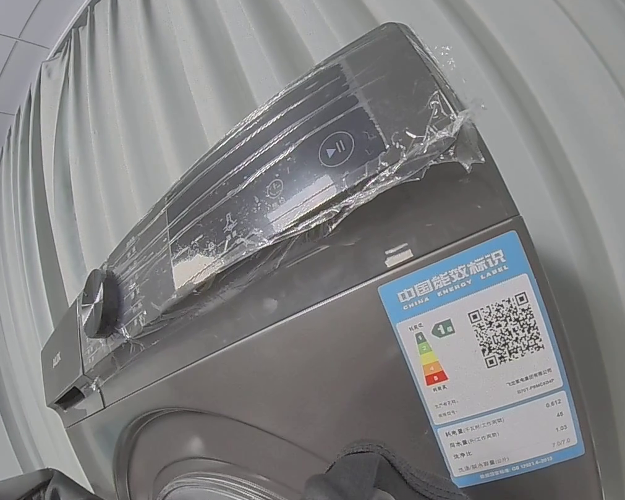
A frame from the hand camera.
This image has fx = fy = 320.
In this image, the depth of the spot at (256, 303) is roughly 17.8 centimeters.
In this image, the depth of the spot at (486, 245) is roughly 12.5 centimeters.
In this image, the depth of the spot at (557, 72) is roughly 54.4 centimeters.
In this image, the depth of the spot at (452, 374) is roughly 12.8 centimeters.
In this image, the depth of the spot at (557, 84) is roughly 55.0 centimeters.
